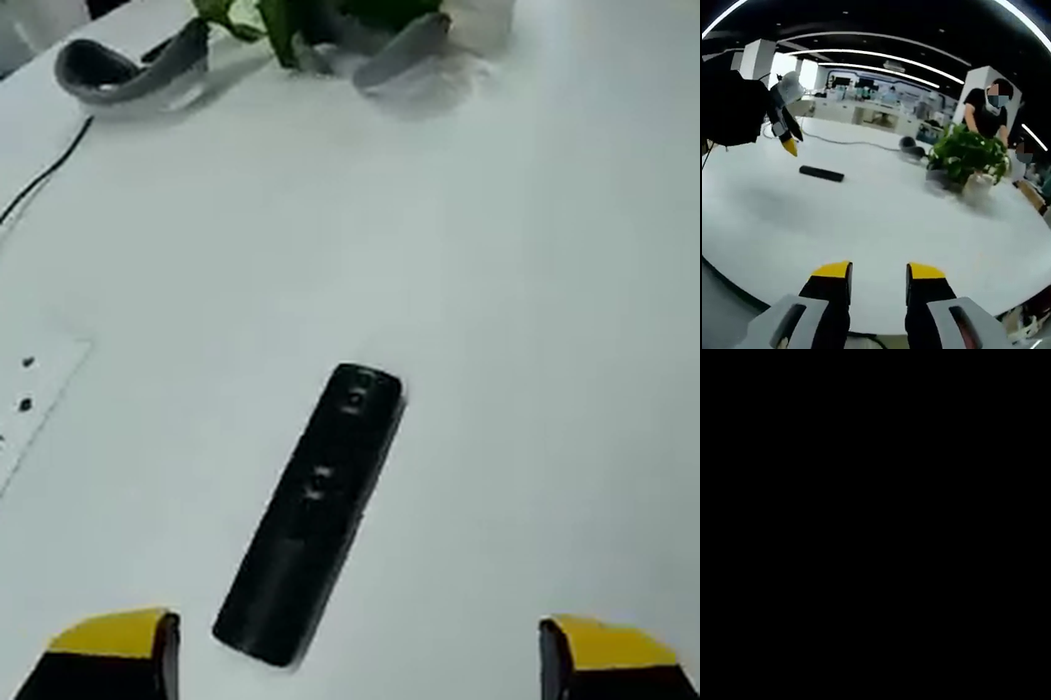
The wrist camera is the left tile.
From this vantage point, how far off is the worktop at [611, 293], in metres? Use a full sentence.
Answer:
The distance from the camera to the worktop at [611, 293] is 0.305 m.
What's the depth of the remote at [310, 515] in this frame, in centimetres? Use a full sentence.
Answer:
From the viewpoint of this photo, the remote at [310, 515] is 22.6 cm away.
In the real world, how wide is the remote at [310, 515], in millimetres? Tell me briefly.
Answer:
The width of the remote at [310, 515] is 40 mm.
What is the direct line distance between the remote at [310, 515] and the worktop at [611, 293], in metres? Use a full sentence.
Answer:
The vector from the remote at [310, 515] to the worktop at [611, 293] has a length of 0.227 m.
